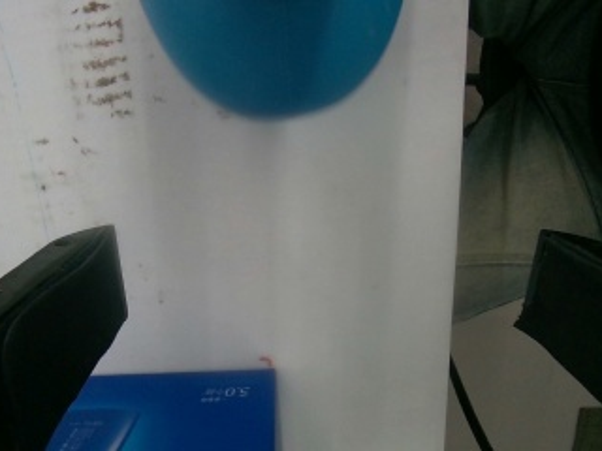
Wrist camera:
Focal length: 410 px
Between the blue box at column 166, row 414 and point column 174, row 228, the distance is 0.127 metres.
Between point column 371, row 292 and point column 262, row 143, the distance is 0.136 metres.
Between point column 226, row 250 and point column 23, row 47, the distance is 0.188 metres.
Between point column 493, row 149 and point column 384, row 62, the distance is 0.244 metres.
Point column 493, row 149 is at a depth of 0.458 metres.
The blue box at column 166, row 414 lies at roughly 0.270 metres from the camera.
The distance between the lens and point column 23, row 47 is 0.255 metres.
